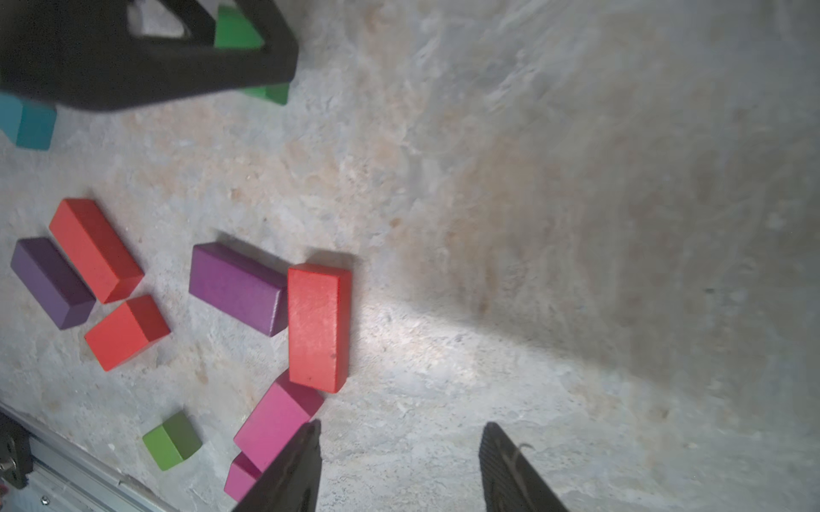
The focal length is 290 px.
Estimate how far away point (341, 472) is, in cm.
18.0
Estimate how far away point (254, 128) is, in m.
0.153
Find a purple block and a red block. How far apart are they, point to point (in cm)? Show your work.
Purple block: at (235, 283), depth ≈ 15.6 cm
Red block: at (320, 285), depth ≈ 14.1 cm
Gap in the image plane ≈ 5.1 cm
Depth gap = 15.6 - 14.1 = 1.5 cm
Total distance = √(gap in the image plane² + depth gap²) = √(5.1² + 1.5²) = 5.3 cm
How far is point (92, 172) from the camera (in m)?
0.196
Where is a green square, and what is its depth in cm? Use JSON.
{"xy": [237, 34], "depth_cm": 12.6}
